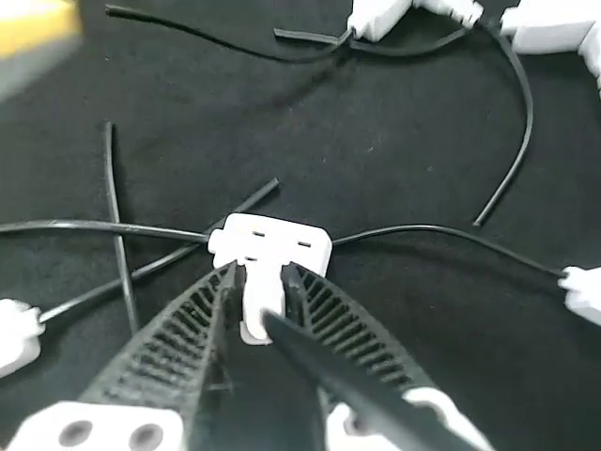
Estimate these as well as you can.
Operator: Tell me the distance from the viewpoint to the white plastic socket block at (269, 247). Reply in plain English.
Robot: It's 17.9 centimetres away.
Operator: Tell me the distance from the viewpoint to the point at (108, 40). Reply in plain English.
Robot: It's 26.0 centimetres away.
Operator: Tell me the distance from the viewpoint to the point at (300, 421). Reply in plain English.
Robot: It's 18.3 centimetres away.
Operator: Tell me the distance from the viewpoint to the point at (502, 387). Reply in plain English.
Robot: It's 18.3 centimetres away.
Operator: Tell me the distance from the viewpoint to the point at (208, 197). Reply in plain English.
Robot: It's 22.1 centimetres away.
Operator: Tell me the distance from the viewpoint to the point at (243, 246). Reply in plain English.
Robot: It's 18.1 centimetres away.
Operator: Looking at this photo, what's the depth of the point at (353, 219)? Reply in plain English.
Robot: Maybe 21.1 centimetres.
